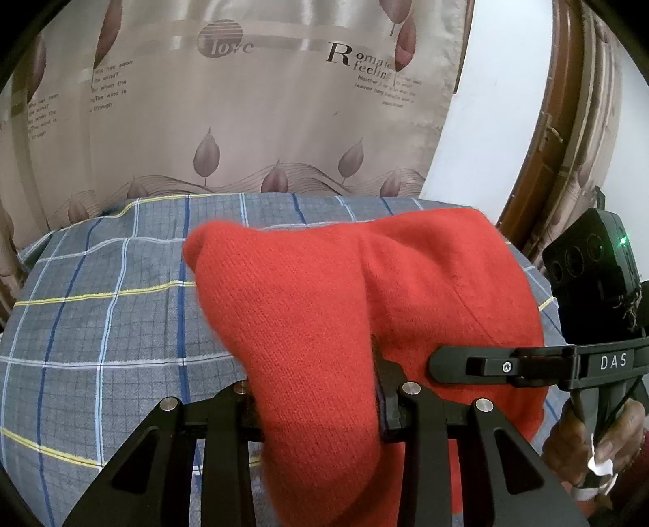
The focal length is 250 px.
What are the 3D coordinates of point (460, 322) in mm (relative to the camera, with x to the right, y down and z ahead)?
(71, 27, 116)

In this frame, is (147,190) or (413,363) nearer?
(413,363)

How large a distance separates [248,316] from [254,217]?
37.9 cm

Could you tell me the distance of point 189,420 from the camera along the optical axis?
2.42 inches

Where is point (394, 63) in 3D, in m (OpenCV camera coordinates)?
(0.128, -0.390, 0.332)

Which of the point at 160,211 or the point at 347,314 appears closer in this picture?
the point at 347,314

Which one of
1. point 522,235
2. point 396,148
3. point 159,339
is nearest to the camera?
point 159,339

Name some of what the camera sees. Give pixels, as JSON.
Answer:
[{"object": "checked bed", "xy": [102, 324]}, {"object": "red knit garment", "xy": [365, 308]}]

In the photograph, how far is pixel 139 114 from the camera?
265mm

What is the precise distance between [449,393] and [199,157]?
0.491 meters

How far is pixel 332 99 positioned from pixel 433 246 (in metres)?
0.373

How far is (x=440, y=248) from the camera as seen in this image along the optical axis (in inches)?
5.35

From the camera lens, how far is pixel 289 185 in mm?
484

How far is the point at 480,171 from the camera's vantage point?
0.626 metres

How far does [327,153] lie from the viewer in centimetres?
45.3

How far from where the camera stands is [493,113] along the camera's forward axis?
0.489 m

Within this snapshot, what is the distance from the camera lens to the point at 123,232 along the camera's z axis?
0.322 m

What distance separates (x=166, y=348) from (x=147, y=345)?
0.083 ft
